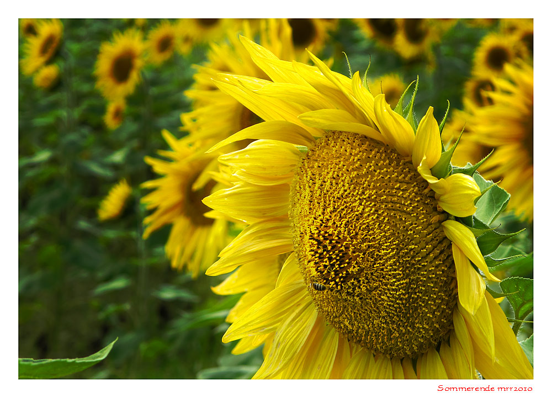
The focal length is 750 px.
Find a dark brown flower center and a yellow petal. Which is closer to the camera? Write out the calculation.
Dark brown flower center: at (372, 246), depth ~ 54.0 cm
Yellow petal: at (271, 133), depth ~ 60.4 cm
Comparison: 54.0 < 60.4
Answer: dark brown flower center
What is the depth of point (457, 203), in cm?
50.7
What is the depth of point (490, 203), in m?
0.579
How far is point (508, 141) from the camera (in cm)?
85.9
